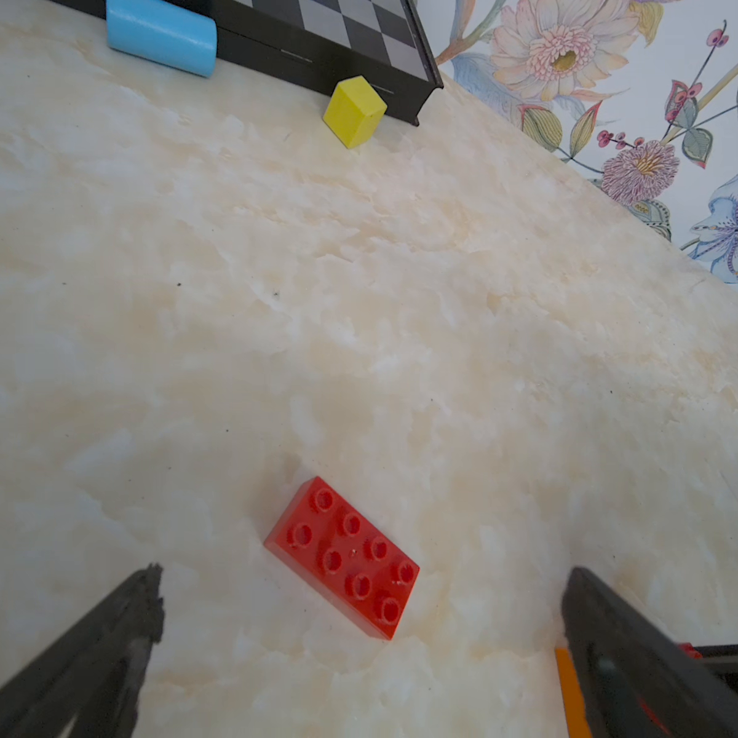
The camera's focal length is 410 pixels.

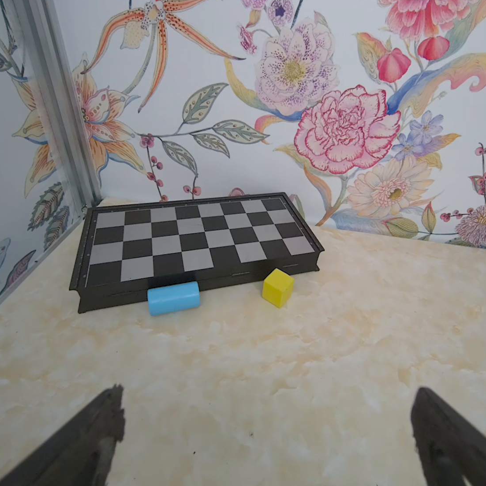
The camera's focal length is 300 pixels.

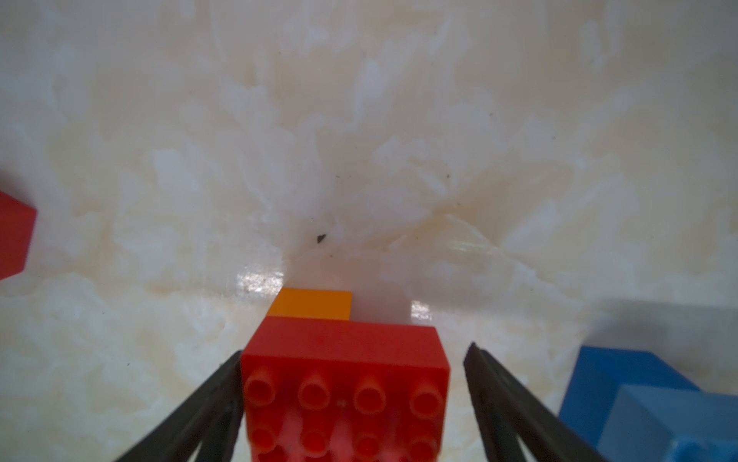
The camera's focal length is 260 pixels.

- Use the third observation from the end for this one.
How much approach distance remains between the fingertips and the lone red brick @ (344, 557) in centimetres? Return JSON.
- {"result_cm": 5.9}
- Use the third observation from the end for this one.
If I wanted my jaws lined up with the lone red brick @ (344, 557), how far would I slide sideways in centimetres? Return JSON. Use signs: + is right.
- {"right_cm": -0.8}
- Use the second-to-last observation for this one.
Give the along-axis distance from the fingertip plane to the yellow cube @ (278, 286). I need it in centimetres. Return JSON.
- {"result_cm": 24.0}
